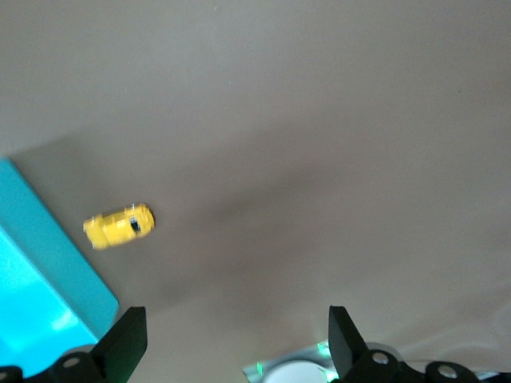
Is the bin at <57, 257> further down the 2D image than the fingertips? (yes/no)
no
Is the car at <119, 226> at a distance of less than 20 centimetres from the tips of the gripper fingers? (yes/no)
no
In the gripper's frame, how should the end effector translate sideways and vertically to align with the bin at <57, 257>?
28.3 centimetres left, then 5.4 centimetres down
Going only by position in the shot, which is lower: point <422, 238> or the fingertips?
the fingertips
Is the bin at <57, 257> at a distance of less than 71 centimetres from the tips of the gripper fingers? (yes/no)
yes
